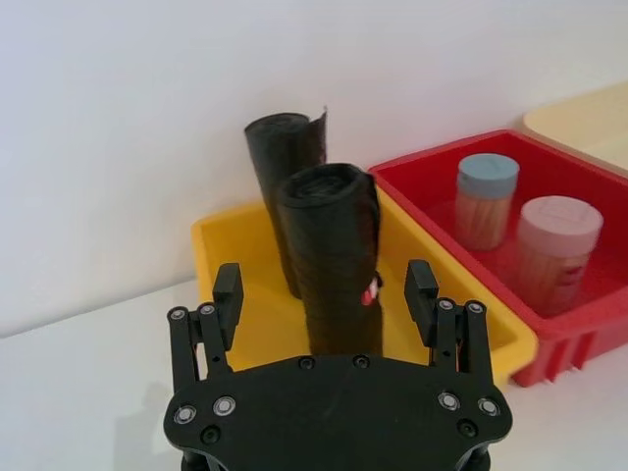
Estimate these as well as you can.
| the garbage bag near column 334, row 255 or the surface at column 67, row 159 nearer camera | garbage bag near column 334, row 255 |
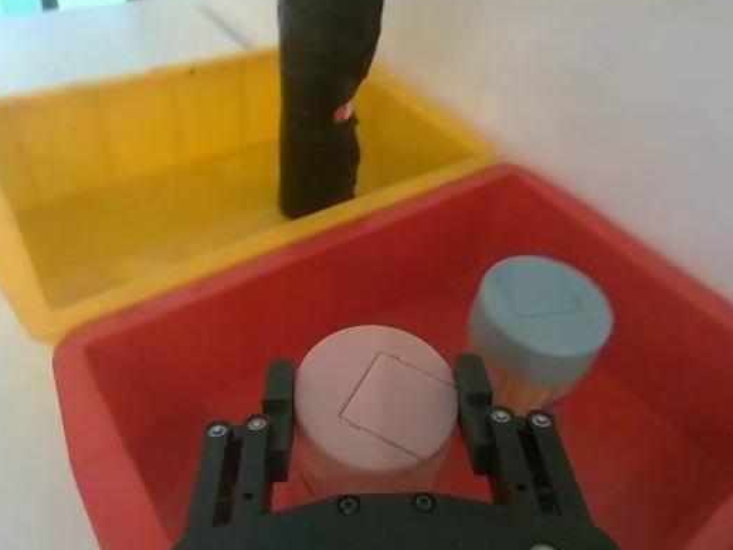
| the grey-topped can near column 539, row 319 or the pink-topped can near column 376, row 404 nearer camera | pink-topped can |
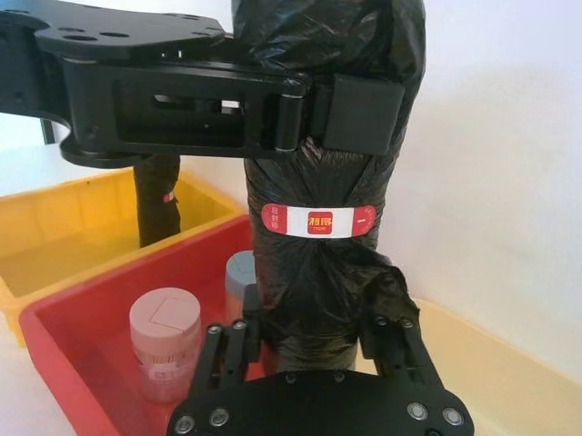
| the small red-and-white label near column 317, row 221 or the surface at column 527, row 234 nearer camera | small red-and-white label near column 317, row 221 |
